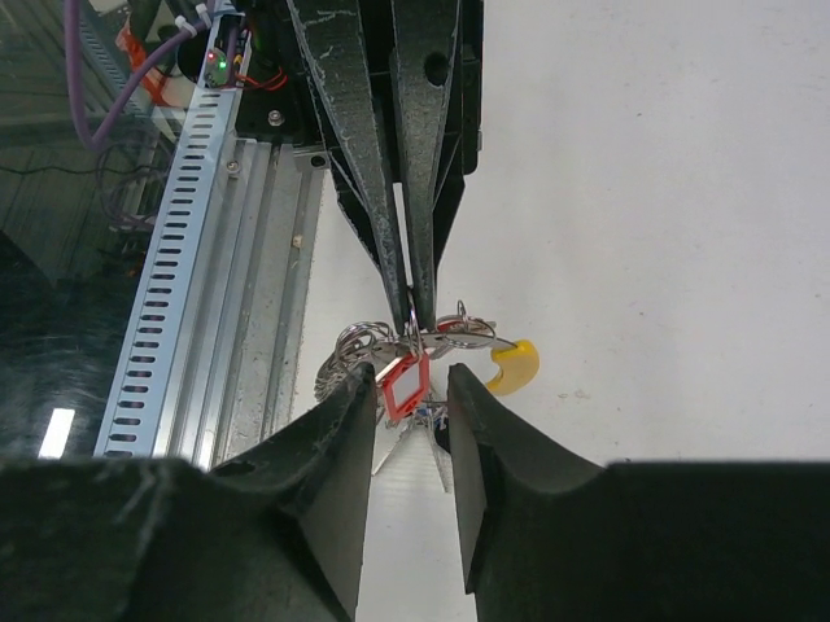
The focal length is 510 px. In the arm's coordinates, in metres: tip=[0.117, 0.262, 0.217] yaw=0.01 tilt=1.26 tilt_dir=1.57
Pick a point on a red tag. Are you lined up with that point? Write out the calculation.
Red tag: pixel (405, 385)
Where the gripper would land, going straight down: (409, 403)
Gap right in the picture ~ -0.002 m
Gap up in the picture ~ 0.005 m
Picture right, in the arm's axes = (cos(yaw), sin(yaw)) = (cos(0.01), sin(0.01)) = (1.000, 0.010)
Picture up, in the arm's axes = (-sin(yaw), cos(yaw)) = (-0.010, 1.000)
Move = gap right * picture right + gap up * picture up = -0.002 * (1.000, 0.010) + 0.005 * (-0.010, 1.000) = (-0.002, 0.005) m
Goal = tip + move = (0.117, 0.262) + (-0.002, 0.005) = (0.115, 0.267) m
Length of the move = sqrt((-0.002)**2 + 0.005**2) = 0.005 m
Lined up (within 0.02 m)? 0.005 < 0.02, so yes
